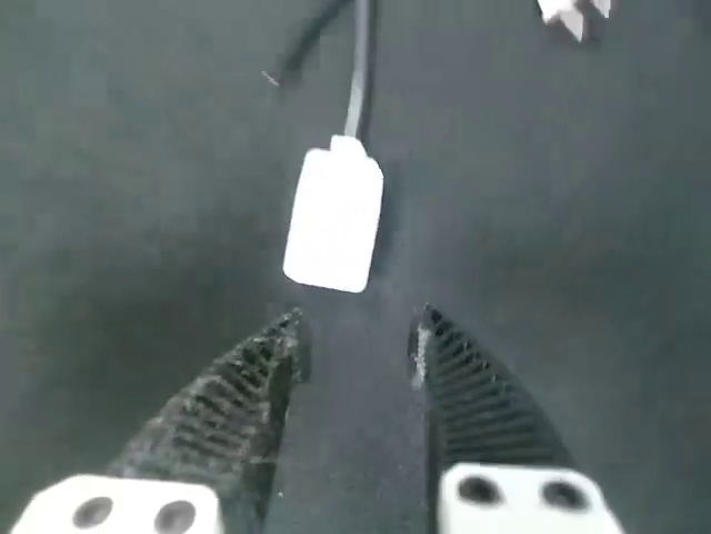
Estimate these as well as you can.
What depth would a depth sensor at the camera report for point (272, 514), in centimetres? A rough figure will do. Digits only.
22

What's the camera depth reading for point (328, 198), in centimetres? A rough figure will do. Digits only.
19

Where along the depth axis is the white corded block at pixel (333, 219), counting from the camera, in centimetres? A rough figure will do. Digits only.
19

